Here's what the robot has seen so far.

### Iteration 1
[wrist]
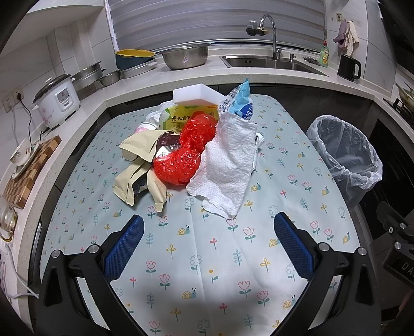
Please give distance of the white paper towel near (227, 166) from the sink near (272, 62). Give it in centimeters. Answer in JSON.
{"answer_cm": 104}


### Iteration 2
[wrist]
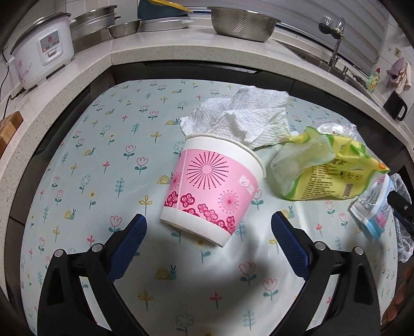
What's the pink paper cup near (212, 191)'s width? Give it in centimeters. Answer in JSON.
{"answer_cm": 7}

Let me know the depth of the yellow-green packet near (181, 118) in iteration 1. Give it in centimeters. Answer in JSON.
{"answer_cm": 35}

